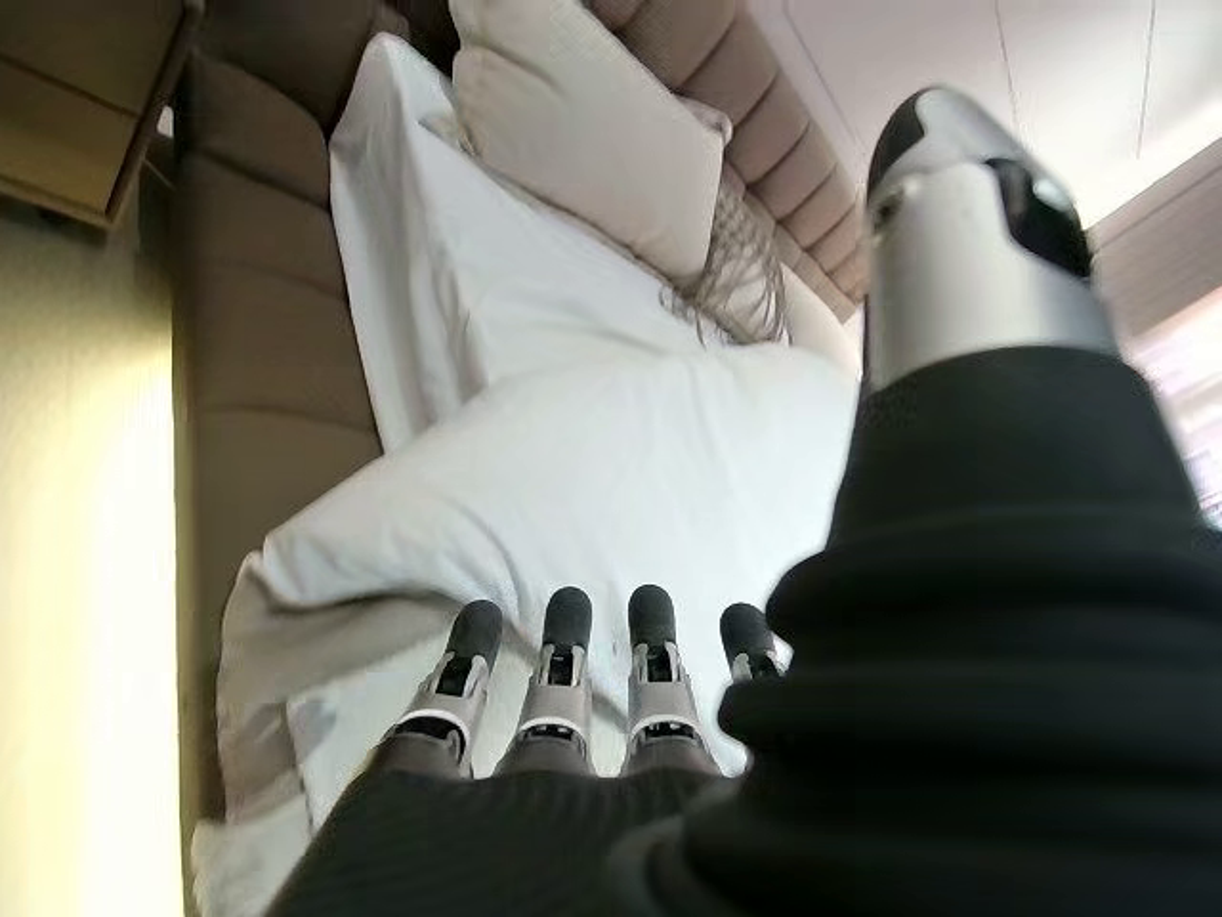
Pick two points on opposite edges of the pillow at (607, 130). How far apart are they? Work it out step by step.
Actual size ≈ 52.3 cm
Opposite edges: (463, 40), (715, 198)
Size in pixels = √((715 − 463)² + (198 − 40)²) = 297 px
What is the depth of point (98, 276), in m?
0.72
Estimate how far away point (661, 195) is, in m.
1.04
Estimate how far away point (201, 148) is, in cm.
72.6
